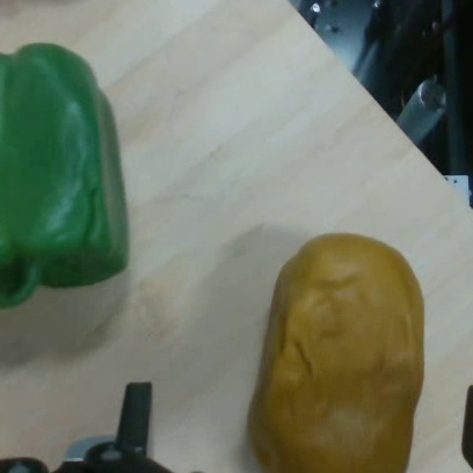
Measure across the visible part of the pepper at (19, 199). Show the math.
True size: about 8.0 cm
Opposite edges: (0, 53), (32, 294)
Apparent size = sqrt((32 - 0)^2 + (294 - 53)^2) = 243 px
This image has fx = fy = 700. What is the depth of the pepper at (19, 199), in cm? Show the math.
Distance from the camera = focal length * true size / apparent size = 700 * 8.0 / 243 = 23.0 cm
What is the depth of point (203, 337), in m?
0.270
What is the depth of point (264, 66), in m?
0.285
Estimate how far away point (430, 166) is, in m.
0.277
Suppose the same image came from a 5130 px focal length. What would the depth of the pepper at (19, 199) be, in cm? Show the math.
Distance from the camera = focal length * true size / apparent size = 5130 * 8.0 / 243 = 168.9 cm
